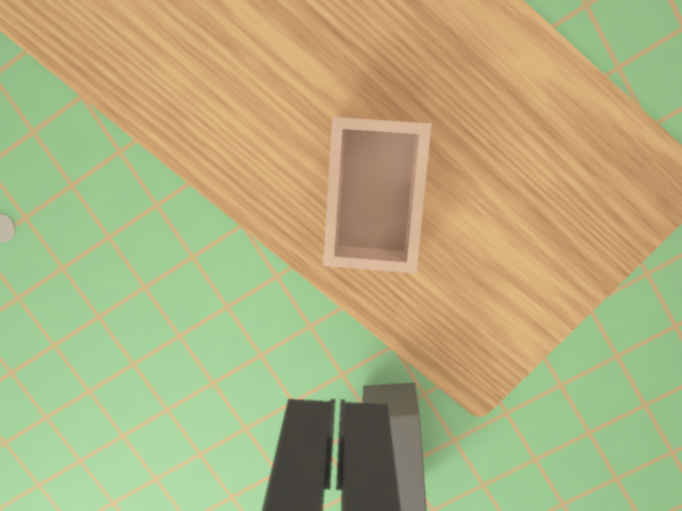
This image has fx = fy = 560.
The tray at (x=375, y=194) is at a depth of 43 centimetres.
Judging by eye, the surface at (x=194, y=178) is 44 centimetres from the camera.
The Euclidean distance from the tray at (x=375, y=194) to the block at (x=404, y=440) measures 19 centimetres.
The camera is separated from the block at (x=404, y=440) by 41 centimetres.
